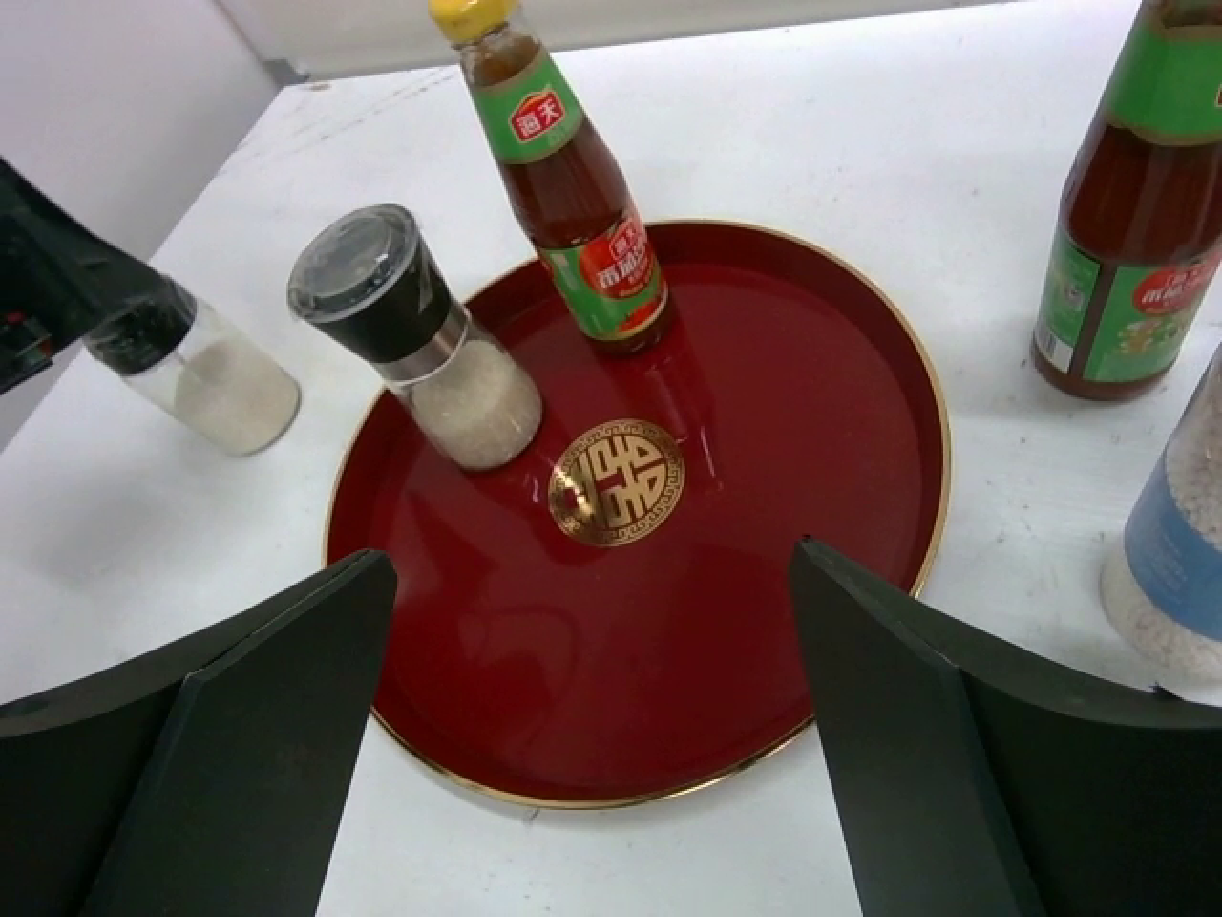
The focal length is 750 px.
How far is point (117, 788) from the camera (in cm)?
6.8
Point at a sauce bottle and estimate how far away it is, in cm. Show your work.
Location: (569, 182)
Edges: (504, 188), (601, 140)
Size in pixels = sqrt((601 - 504)**2 + (188 - 140)**2) = 108 px
Actual size ~ 4.6 cm
Depth = focal length * actual size / size in pixels = 750 * 4.6 / 108 = 31.9 cm
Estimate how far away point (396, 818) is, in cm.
32.7
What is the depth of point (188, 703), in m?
0.08
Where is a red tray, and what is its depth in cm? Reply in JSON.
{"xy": [764, 440], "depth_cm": 35.4}
